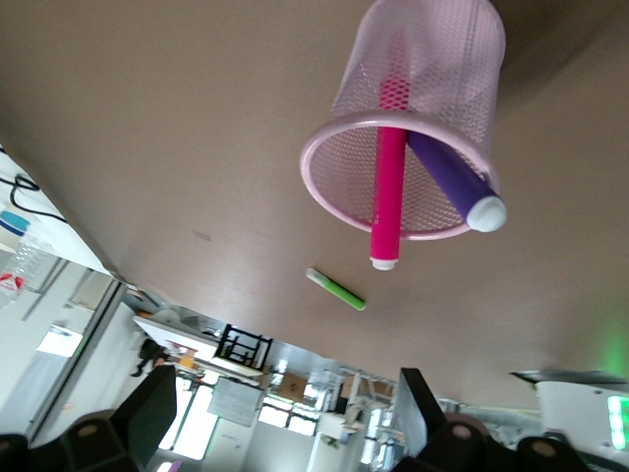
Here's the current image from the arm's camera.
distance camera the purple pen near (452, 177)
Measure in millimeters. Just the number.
145
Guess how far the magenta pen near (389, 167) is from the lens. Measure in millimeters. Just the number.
164
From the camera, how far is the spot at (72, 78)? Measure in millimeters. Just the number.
330
